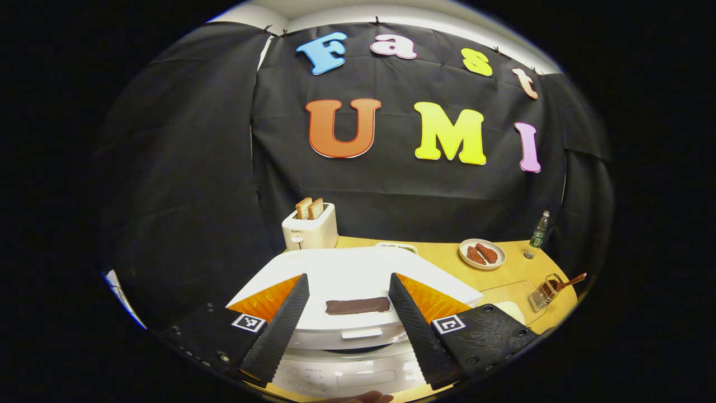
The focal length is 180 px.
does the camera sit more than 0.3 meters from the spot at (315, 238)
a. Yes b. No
a
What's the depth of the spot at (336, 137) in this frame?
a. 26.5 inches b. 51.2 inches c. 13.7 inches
a
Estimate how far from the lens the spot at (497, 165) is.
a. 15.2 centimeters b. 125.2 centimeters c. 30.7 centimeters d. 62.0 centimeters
d
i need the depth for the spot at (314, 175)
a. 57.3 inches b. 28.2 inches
b
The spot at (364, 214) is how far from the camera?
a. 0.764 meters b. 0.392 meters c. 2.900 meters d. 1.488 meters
a
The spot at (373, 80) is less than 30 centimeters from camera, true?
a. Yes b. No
b
